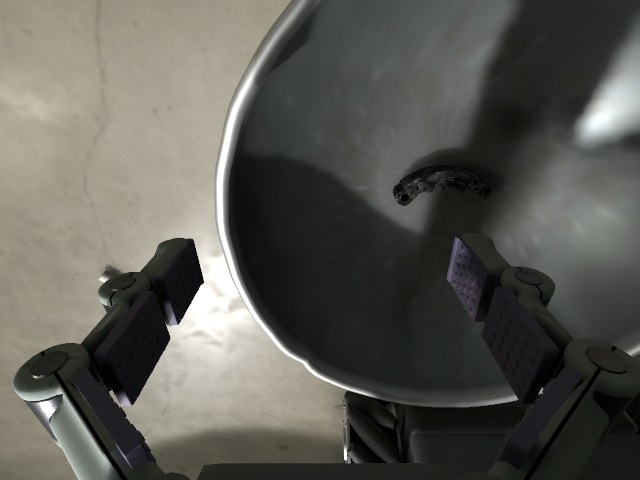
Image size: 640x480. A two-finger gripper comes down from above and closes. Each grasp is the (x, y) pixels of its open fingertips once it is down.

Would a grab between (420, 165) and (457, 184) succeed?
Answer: No

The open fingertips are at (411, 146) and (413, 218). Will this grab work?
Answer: Yes

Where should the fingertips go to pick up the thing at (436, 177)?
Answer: [[437, 195], [441, 153]]

